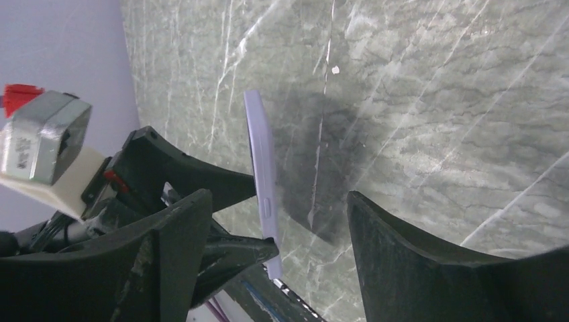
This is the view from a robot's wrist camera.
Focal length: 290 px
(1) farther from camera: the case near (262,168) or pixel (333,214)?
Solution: pixel (333,214)
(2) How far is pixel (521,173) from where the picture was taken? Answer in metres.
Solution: 0.150 m
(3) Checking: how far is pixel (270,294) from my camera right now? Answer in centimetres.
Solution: 38.0 cm
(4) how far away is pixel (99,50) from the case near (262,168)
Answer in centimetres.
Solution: 56.9 cm
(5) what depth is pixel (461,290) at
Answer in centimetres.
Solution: 5.1 cm
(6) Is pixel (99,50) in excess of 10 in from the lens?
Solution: yes
